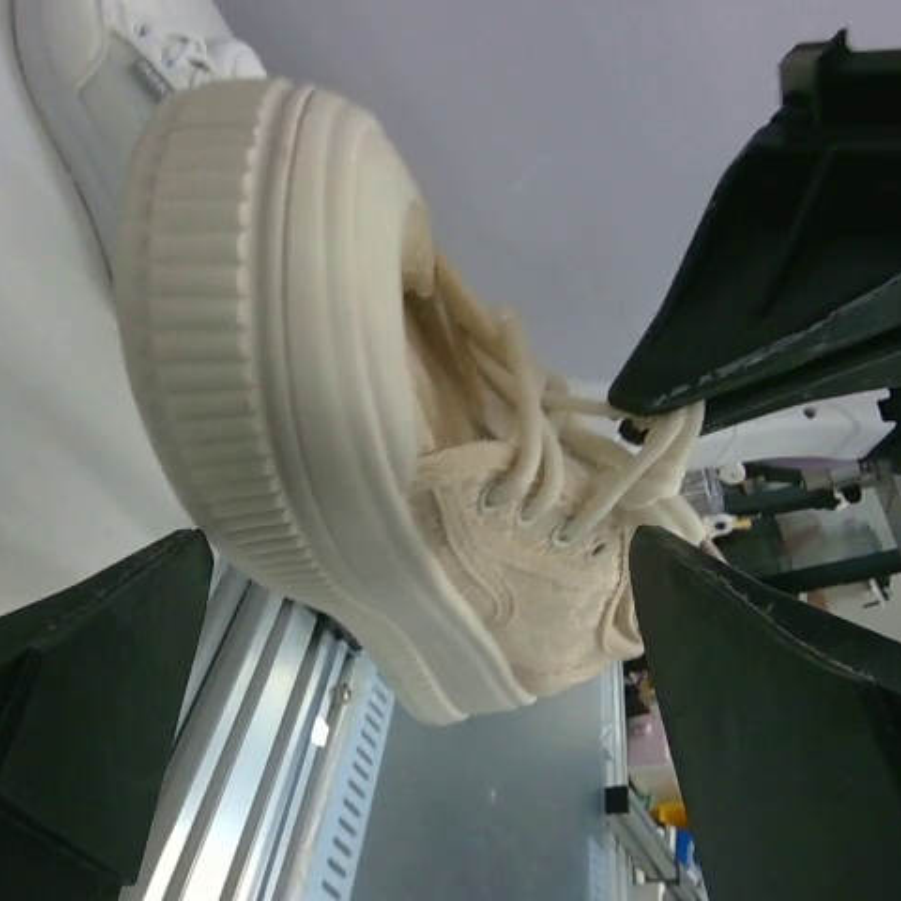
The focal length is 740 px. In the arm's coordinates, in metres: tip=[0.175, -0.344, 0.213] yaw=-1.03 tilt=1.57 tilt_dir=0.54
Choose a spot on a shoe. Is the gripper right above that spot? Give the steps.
Shoe: pixel (98, 61)
Going straight down, the gripper lands at: (416, 546)
Gap right in the picture ≈ -0.068 m
Gap up in the picture ≈ 0.292 m
Picture right, in the arm's axes = (cos(yaw), sin(yaw)) = (cos(-1.03), sin(-1.03)) = (0.515, -0.857)
Picture up, in the arm's axes = (-sin(yaw), cos(yaw)) = (0.857, 0.515)
Move = gap right × picture right + gap up × picture up = -0.068 × (0.515, -0.857) + 0.292 × (0.857, 0.515) = (0.215, 0.209) m
New position = tip + move = (0.175, -0.344) + (0.215, 0.209) = (0.390, -0.135) m
Distance to move = √(0.215² + 0.209²) = 0.300 m
Lined up (within 0.02 m)? 0.300 ≥ 0.02, so no
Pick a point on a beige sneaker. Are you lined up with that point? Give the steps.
Beige sneaker: pixel (361, 436)
Going straight down, the gripper lands at: (416, 546)
Gap right in the picture ≈ -0.030 m
Gap up in the picture ≈ 0.004 m
Picture right, in the arm's axes = (cos(yaw), sin(yaw)) = (cos(-1.03), sin(-1.03)) = (0.515, -0.857)
Picture up, in the arm's axes = (-sin(yaw), cos(yaw)) = (0.857, 0.515)
Move = gap right × picture right + gap up × picture up = -0.030 × (0.515, -0.857) + 0.004 × (0.857, 0.515) = (-0.012, 0.028) m
New position = tip + move = (0.175, -0.344) + (-0.012, 0.028) = (0.163, -0.316) m
Distance to move = √((-0.012)² + 0.028²) = 0.030 m
Lined up (within 0.02 m)? 0.030 ≥ 0.02, so no
